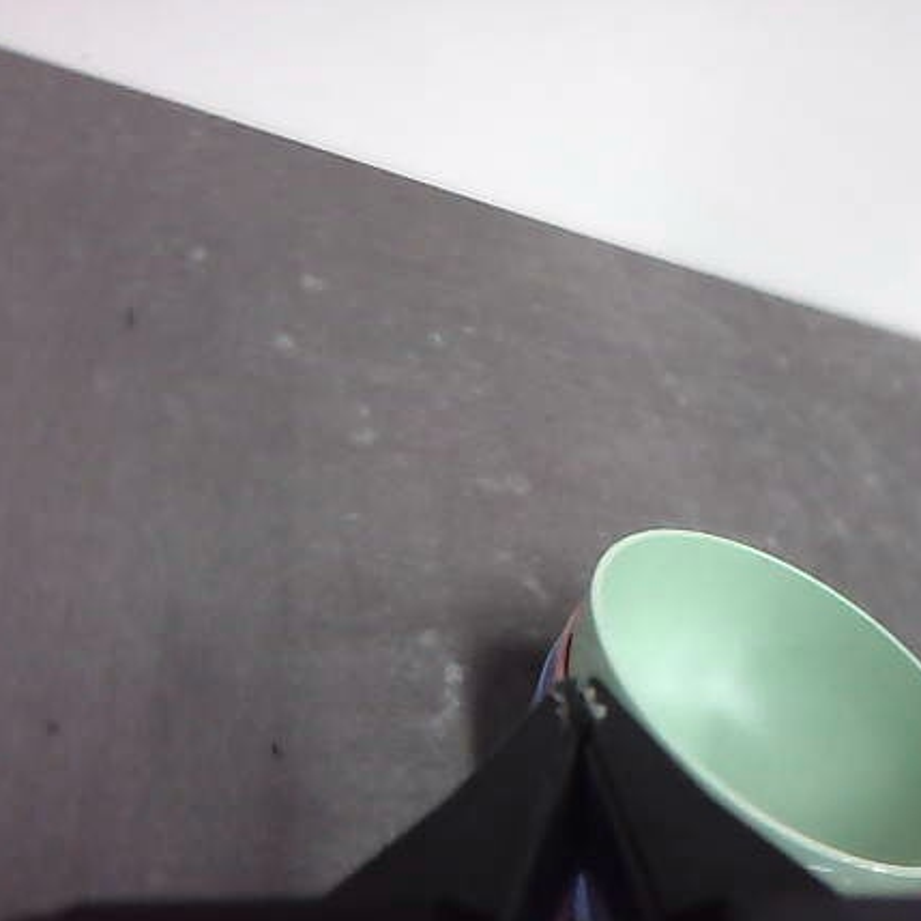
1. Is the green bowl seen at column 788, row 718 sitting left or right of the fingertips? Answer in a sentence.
To bring the tool in line with the green bowl seen at column 788, row 718, nudge it right.
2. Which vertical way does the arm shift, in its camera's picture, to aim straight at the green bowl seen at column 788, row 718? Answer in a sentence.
In this camera frame, the fingers aim at the green bowl seen at column 788, row 718 once they move down.
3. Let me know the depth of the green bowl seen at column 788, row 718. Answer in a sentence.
In camera coordinates, the green bowl seen at column 788, row 718 has a depth of 38.9 centimetres.
